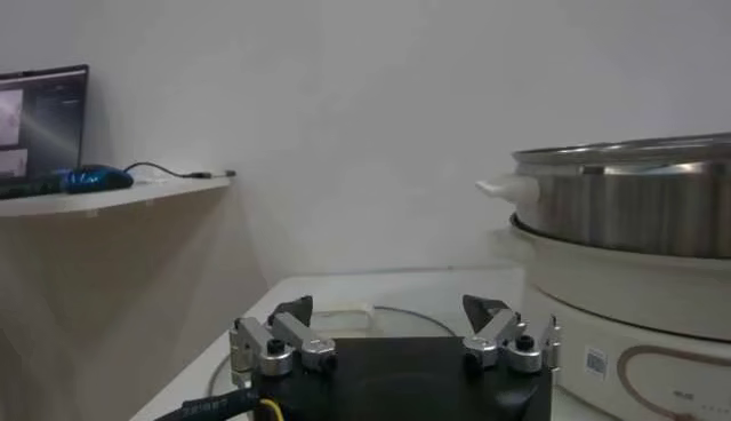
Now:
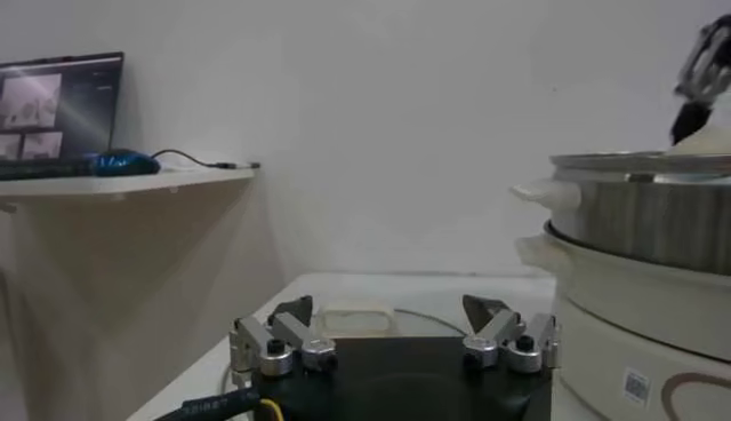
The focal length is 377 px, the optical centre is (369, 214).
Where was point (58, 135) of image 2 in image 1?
[23, 152]
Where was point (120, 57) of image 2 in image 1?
[85, 70]
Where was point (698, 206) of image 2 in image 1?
[638, 194]
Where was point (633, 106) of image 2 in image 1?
[591, 100]
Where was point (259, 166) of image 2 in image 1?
[235, 174]
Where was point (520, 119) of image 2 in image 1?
[486, 116]
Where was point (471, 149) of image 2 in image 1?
[441, 147]
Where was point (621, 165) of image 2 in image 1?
[575, 159]
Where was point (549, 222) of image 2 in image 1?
[515, 215]
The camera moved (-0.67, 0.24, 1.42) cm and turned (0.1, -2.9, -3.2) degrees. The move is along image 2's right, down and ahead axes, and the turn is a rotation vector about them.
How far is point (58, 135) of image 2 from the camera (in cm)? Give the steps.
In image 1: (23, 152)
Lens distortion: small
Corrected for the turn = (23, 152) rotated by (-0.1, 2.9, 3.2) degrees = (60, 137)
Shift in x = 60 − 58 = 2 px, too small to triangulate
Depth by eye ≈ 77.4 cm
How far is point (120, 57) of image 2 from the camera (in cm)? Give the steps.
In image 1: (85, 70)
Lens distortion: small
Corrected for the turn = (85, 70) rotated by (-0.1, 2.9, 3.2) degrees = (122, 61)
Shift in y = 61 − 57 = 4 px, too small to triangulate
Depth by eye ≈ 76.8 cm
